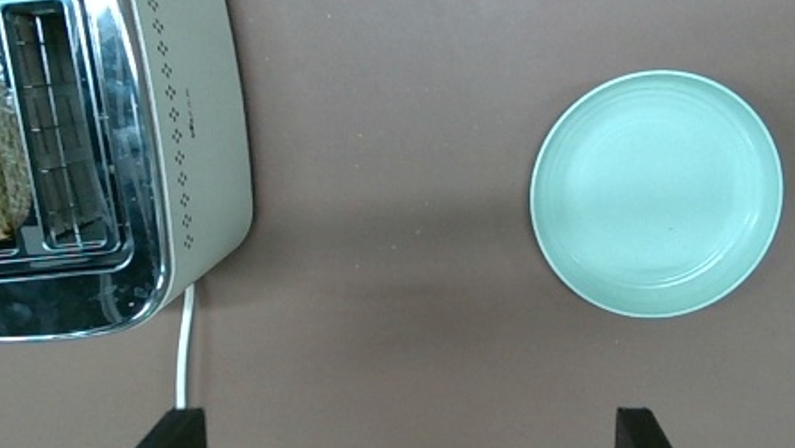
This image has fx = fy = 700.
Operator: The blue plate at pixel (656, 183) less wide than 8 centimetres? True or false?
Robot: False
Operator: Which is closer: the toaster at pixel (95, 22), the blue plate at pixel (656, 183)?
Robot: The toaster
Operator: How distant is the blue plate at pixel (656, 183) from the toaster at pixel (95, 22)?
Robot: About 0.414 metres
